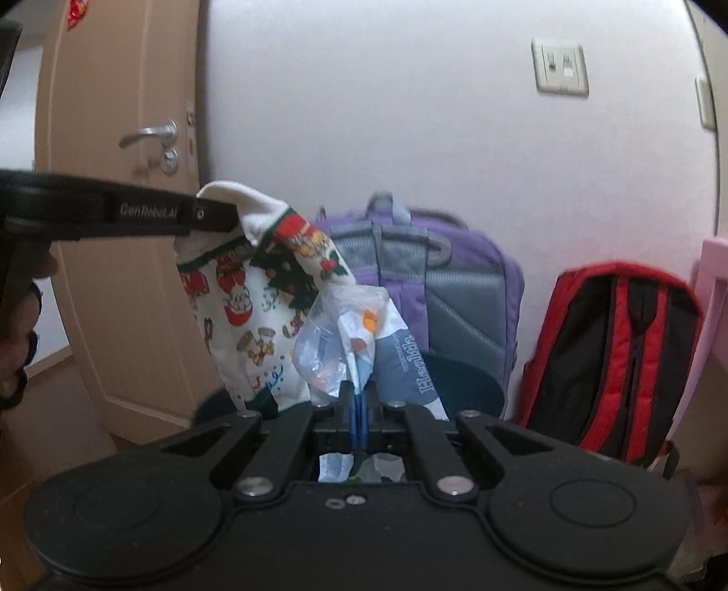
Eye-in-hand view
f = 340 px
Q1. What's nearer the camera in this picture, the purple backpack @ (432, 282) or pixel (526, 155)?
A1. the purple backpack @ (432, 282)

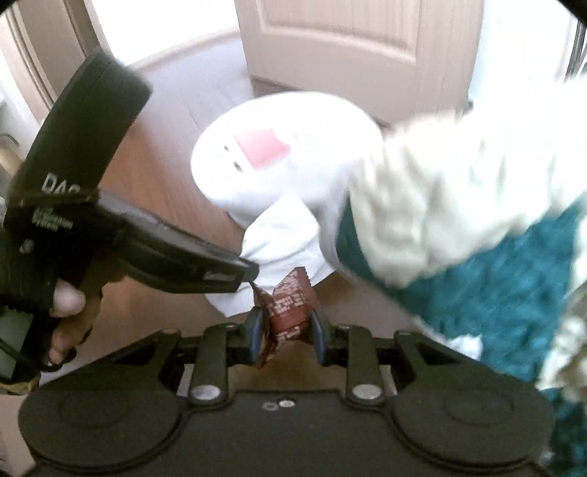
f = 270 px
Q2. What's nearer the camera in this picture, the dark red snack wrapper @ (292, 301) or the door @ (358, 37)?
A2. the dark red snack wrapper

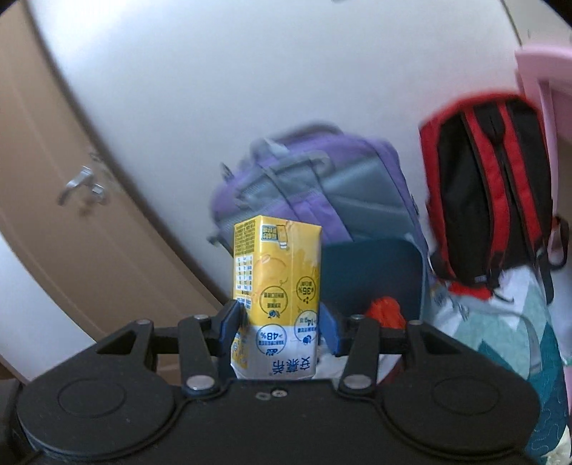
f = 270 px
Q3. What's nearer the camera in this picture, pixel (269, 59) or the bin @ (372, 272)?
A3. the bin @ (372, 272)

